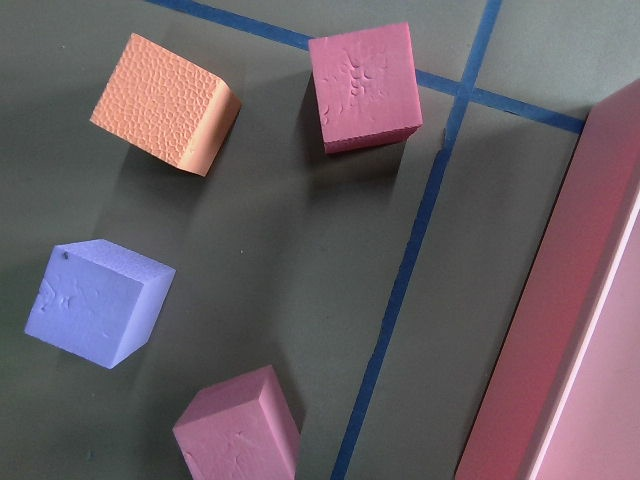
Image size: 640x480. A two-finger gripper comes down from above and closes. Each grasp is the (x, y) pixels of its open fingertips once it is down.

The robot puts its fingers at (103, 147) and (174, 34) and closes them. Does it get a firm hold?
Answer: Yes

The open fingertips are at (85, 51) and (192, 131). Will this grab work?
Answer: No

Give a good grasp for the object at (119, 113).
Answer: [[144, 170], [207, 52]]

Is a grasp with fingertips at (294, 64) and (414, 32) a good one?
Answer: Yes

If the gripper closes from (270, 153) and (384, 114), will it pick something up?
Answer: No

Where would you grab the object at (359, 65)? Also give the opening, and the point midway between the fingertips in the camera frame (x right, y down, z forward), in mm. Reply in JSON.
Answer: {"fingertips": [[301, 106], [424, 84]], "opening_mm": 81, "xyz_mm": [27, -93, 302]}

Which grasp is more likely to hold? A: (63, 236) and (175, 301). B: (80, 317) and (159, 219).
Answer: A

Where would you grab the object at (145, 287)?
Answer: [[71, 241], [138, 355]]

